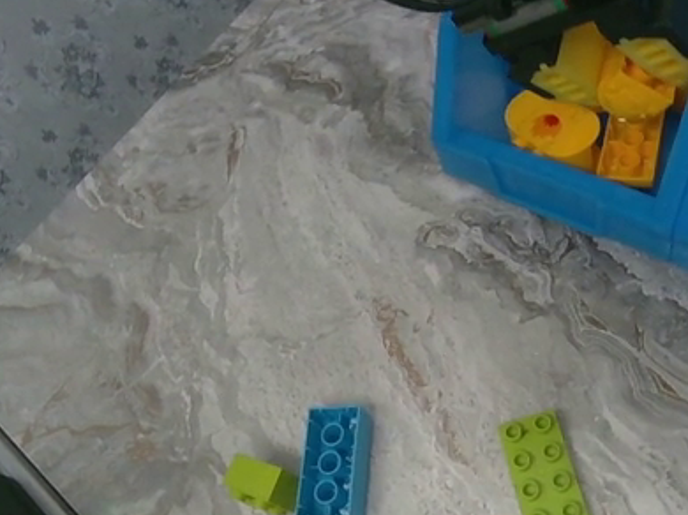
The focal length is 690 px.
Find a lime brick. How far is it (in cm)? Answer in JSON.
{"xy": [545, 477], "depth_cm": 35.0}
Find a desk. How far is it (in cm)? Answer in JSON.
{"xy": [217, 200], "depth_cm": 51.1}
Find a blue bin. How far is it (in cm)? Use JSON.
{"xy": [560, 198], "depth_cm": 37.9}
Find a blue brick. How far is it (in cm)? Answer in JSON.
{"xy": [334, 461], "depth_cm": 38.1}
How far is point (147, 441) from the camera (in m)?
0.438
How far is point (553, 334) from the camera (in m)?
0.392
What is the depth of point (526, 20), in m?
0.295
